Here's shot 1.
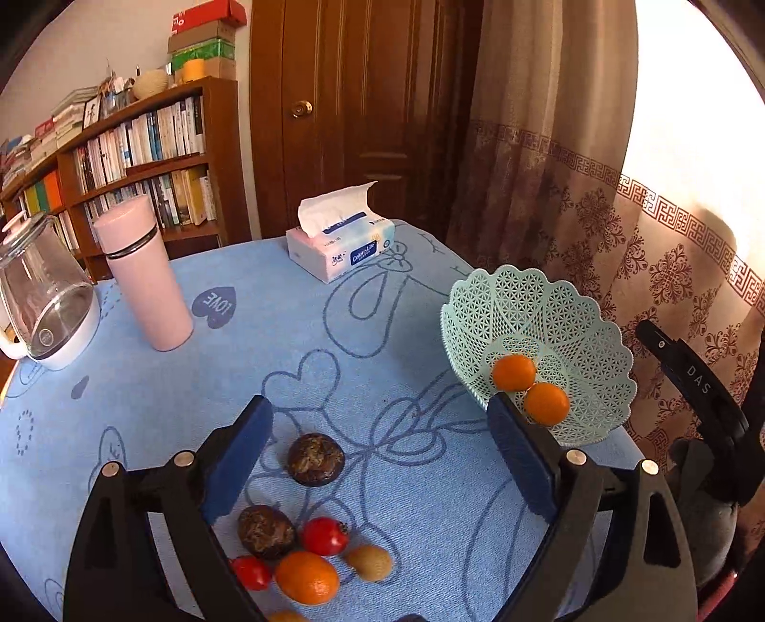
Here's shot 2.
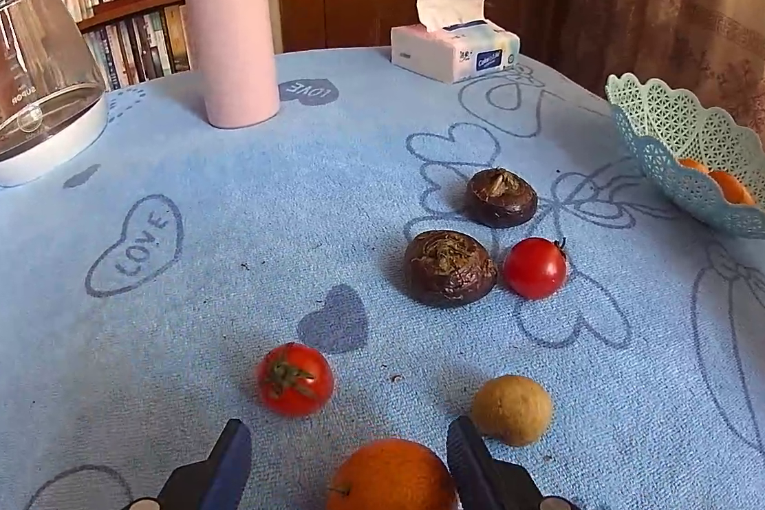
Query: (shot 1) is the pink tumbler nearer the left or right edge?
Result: left
